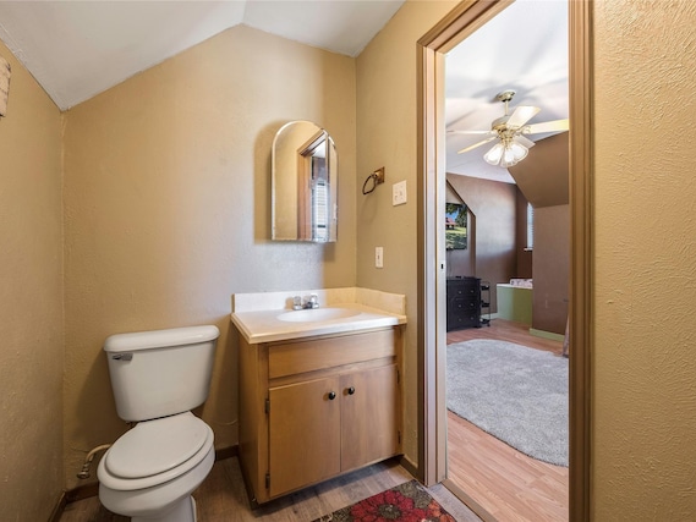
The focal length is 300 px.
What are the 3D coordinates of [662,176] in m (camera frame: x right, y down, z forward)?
(0.74, -0.20, 0.73)

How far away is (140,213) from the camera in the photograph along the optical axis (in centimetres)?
149

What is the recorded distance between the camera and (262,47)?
1776 mm

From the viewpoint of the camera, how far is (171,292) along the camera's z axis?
155 centimetres

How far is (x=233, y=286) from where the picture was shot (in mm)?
1695

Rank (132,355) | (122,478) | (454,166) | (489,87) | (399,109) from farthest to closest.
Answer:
1. (454,166)
2. (489,87)
3. (399,109)
4. (132,355)
5. (122,478)

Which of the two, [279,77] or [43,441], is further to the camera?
[279,77]

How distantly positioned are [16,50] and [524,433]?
9.70 feet

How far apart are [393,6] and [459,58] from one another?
2.32 ft

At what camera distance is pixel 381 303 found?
5.81 feet

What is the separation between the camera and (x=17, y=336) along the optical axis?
3.21ft

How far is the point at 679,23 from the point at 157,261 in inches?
78.1

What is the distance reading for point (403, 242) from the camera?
1599mm

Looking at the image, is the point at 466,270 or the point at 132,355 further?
the point at 466,270

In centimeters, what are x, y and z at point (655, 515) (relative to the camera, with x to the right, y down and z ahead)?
(74, 62, 76)

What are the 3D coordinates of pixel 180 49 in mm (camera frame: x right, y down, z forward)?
(-872, -1098, 1551)

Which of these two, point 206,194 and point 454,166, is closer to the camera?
point 206,194

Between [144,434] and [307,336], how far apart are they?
77 cm

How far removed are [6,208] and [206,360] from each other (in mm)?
929

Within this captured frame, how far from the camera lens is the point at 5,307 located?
3.01ft

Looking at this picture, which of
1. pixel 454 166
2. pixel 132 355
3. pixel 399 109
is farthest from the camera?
pixel 454 166

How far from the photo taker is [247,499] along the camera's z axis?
1.39 metres

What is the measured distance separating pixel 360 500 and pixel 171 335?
115 cm
